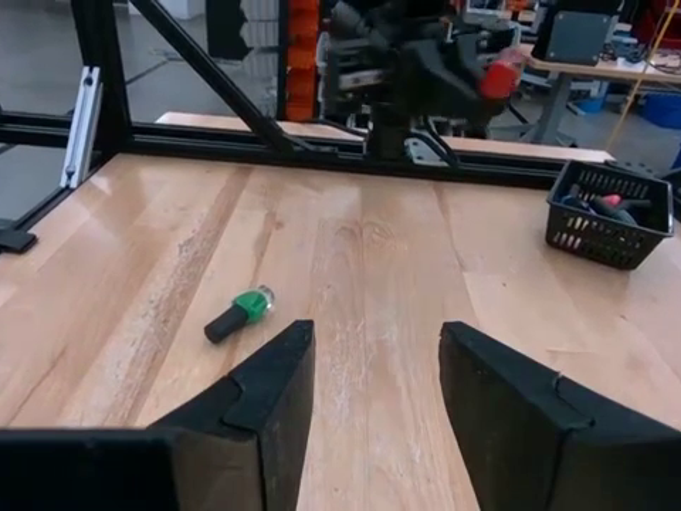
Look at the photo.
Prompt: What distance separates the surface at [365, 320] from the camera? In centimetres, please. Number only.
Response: 36.8

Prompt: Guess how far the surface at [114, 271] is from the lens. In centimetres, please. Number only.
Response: 39.0

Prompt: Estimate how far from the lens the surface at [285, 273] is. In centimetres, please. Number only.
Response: 41.2

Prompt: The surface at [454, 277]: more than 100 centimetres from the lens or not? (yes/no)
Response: no

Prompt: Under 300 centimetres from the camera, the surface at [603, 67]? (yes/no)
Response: yes

